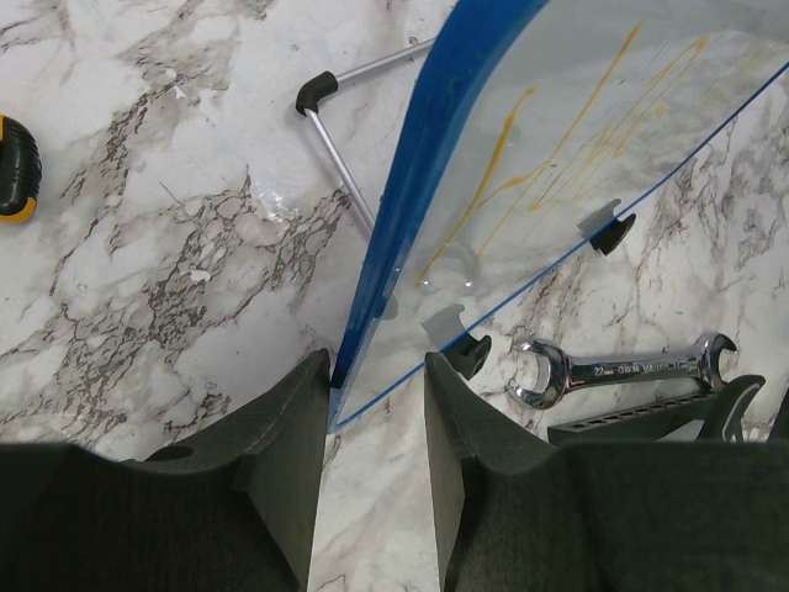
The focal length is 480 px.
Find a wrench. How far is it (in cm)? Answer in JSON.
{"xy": [562, 373], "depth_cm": 29.4}
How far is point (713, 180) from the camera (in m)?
0.403
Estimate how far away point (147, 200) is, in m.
0.212
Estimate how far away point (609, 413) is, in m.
0.315
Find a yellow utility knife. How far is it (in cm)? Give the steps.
Position in the image: (20, 163)
Endpoints: (20, 125), (20, 222)
Size in pixels = 222 - 125 = 97 px
Physical size ≈ 3.7 cm
Distance = focal length * physical size / size in pixels = 480 * 3.7 / 97 = 18.3 cm
